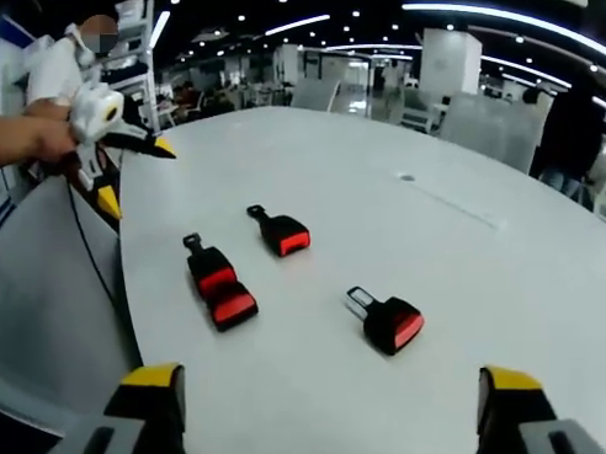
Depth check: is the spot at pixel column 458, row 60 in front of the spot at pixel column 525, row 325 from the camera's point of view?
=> no
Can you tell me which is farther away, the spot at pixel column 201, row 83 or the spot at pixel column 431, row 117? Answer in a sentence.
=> The spot at pixel column 201, row 83 is deeper.
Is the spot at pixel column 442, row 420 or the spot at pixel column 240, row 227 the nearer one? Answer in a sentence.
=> The closer one is the spot at pixel column 442, row 420.
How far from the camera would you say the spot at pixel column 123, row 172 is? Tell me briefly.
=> Estimated at 0.787 meters.
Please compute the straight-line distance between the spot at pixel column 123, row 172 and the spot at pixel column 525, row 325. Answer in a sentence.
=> They're about 1.153 meters apart.
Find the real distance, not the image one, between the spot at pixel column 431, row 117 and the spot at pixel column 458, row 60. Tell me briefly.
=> Close to 2.344 meters.
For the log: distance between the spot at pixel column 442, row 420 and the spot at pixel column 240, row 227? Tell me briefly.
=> 0.384 meters or so.
